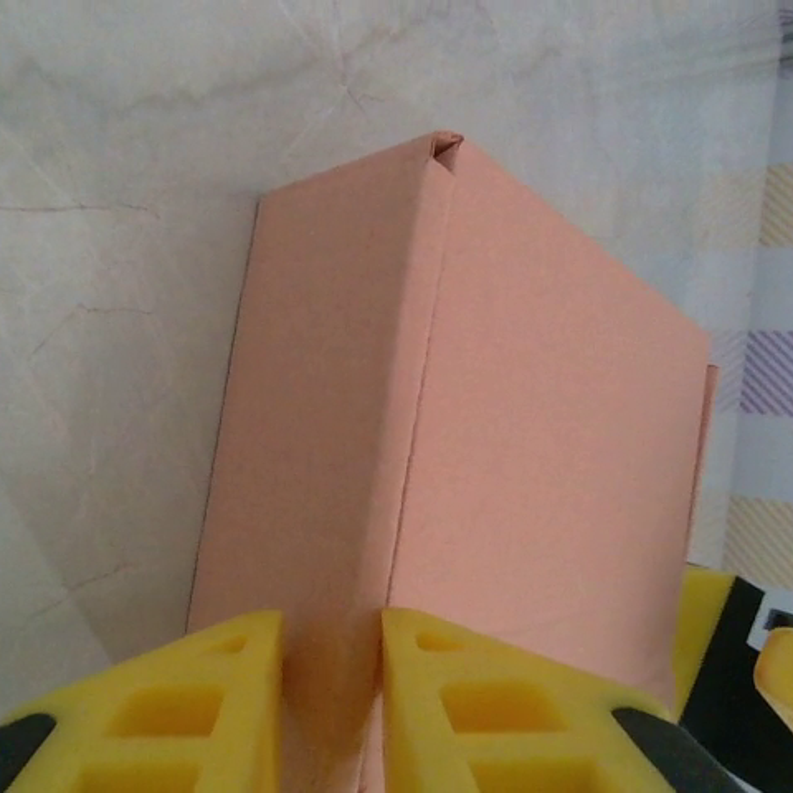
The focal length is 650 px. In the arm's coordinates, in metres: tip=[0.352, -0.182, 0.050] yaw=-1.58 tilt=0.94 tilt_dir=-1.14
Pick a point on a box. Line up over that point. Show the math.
Box: pixel (465, 413)
Spot straight below the gripper: (328, 644)
Error right in the picture ≈ 0.023 m
Error up in the picture ≈ 0.031 m
Picture right, in the arm's axes = (cos(yaw), sin(yaw)) = (cos(-1.58), sin(-1.58)) = (-0.009, -1.000)
Picture up, in the arm's axes = (-sin(yaw), cos(yaw)) = (1.000, -0.009)
Move = error right × picture right + error up × picture up = 0.023 × (-0.009, -1.000) + 0.031 × (1.000, -0.009) = (0.031, -0.023) m
Goal = tip + move = (0.352, -0.182) + (0.031, -0.023) = (0.383, -0.205) m
Distance to move = √(0.031² + (-0.023)²) = 0.039 m
Already lined up (within 0.02 m)? 0.039 ≥ 0.02, so no
